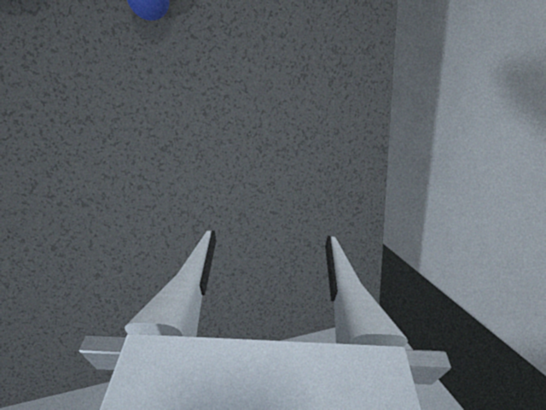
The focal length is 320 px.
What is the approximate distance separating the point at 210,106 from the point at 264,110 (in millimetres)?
65

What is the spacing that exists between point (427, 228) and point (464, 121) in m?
0.23

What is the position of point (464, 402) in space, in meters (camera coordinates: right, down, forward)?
(1.263, 1.302, 2.092)

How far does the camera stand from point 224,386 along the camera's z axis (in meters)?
0.09

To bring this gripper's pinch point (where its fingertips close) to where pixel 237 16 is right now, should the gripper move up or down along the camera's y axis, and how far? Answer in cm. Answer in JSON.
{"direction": "up", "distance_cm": 22.4}

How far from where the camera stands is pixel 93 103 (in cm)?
34.6

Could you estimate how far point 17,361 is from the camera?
42.7 centimetres

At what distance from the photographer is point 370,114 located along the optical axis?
1.397ft

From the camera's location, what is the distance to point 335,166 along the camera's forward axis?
1.442 ft

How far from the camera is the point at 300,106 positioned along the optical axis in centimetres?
40.0

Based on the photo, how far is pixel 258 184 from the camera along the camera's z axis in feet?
1.39

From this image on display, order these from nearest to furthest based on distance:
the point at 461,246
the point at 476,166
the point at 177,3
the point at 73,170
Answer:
the point at 177,3
the point at 73,170
the point at 476,166
the point at 461,246

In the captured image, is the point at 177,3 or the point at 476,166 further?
the point at 476,166

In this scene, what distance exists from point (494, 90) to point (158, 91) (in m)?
0.47

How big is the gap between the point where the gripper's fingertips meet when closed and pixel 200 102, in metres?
0.27

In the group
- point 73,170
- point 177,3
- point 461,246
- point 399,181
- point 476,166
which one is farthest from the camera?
point 399,181

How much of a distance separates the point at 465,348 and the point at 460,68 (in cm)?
195.2

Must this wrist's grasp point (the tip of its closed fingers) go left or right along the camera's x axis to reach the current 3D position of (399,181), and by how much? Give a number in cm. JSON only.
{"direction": "right", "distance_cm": 29.0}

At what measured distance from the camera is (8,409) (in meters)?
0.44

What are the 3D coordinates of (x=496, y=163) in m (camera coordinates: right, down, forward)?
(0.337, -0.062, 0.479)

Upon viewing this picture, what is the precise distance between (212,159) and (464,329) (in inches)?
79.56

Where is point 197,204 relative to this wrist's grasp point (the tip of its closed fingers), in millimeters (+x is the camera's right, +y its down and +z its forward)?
(-97, -17, 256)

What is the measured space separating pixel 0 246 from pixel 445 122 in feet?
2.24

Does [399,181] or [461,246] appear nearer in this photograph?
[461,246]

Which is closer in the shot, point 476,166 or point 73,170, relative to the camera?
point 73,170

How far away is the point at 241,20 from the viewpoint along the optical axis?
13.88 inches

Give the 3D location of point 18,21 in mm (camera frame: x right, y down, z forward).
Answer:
(-247, -178, 308)
